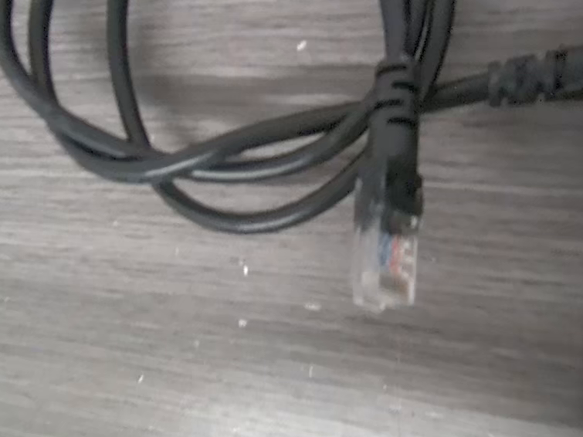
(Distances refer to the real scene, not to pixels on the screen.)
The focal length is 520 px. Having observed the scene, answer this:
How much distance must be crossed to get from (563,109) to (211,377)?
11.3 centimetres

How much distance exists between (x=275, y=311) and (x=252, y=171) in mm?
40

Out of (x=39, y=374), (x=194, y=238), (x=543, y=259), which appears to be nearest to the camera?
(x=543, y=259)

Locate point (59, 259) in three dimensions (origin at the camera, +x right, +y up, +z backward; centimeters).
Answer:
(-7.4, -1.3, -17.0)

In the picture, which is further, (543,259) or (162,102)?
(162,102)

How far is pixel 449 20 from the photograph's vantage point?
0.373 ft

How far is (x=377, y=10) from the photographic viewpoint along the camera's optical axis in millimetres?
134

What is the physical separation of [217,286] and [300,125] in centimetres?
5.4

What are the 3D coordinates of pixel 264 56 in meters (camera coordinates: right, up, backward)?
(-0.007, 0.039, -0.145)

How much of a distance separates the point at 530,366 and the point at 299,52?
0.310 ft

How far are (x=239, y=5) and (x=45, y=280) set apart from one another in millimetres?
101

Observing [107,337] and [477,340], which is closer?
[477,340]

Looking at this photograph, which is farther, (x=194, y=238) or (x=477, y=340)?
(x=194, y=238)

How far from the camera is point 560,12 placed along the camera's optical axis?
120 mm

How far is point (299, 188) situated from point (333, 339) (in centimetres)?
3.9

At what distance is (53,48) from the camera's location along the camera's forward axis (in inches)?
6.69

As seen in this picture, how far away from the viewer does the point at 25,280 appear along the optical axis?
175 mm

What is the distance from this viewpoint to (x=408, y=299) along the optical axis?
0.097 metres

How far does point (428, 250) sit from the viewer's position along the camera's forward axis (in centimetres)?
13.0

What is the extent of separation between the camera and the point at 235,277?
5.84 inches

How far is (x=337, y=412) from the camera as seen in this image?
13.7 centimetres

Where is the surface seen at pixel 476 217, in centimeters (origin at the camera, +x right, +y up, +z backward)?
(4.5, 0.0, -12.5)

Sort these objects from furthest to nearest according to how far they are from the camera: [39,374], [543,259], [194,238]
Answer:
[39,374], [194,238], [543,259]
